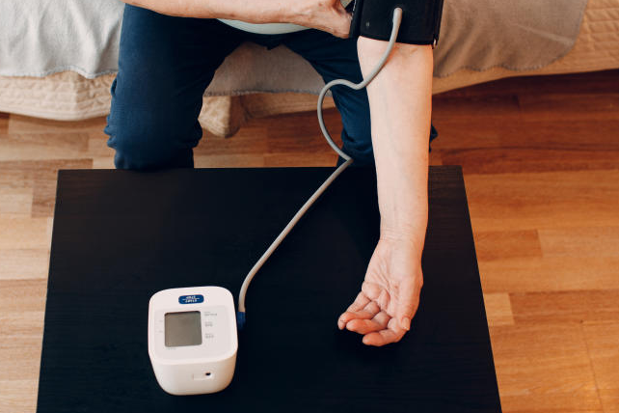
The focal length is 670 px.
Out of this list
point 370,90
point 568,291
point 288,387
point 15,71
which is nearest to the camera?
point 288,387

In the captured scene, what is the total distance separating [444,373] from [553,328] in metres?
0.65

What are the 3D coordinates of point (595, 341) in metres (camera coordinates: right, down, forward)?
(0.54, 0.25, 1.29)

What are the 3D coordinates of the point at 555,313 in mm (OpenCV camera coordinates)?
(471, 203, 1306)

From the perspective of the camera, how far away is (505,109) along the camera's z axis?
4.98 feet

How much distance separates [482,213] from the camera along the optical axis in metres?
1.39

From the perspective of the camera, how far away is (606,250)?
138 centimetres

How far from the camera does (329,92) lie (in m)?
1.10

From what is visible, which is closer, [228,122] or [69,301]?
[69,301]

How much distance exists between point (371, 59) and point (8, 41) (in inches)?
24.5

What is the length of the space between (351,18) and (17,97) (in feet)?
2.26

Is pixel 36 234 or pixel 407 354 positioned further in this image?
pixel 36 234

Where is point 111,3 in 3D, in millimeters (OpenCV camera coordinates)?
(-318, -326, 1049)

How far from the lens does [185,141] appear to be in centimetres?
102

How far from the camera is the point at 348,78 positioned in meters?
1.02

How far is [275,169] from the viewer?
835 mm

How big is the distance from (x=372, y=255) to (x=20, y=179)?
85 centimetres

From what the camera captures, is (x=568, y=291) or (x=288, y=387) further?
(x=568, y=291)

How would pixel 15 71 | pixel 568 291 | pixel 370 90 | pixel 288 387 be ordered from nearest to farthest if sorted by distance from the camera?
pixel 288 387
pixel 370 90
pixel 15 71
pixel 568 291

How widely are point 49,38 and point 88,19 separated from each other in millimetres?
76

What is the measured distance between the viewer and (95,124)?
4.57ft

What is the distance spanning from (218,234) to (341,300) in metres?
0.16

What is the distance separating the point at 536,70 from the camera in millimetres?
1277
